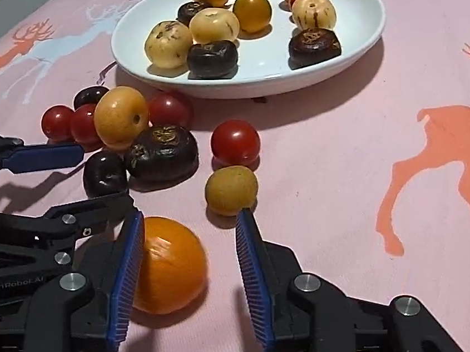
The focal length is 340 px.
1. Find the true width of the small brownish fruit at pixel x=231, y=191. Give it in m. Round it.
0.03 meters
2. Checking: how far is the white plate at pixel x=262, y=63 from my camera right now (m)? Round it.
0.27 meters
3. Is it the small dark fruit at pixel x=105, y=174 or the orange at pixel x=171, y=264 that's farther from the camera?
the small dark fruit
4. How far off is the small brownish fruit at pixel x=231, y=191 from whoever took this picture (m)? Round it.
0.17 meters
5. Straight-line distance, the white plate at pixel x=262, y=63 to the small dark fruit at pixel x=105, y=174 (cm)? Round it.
16 centimeters
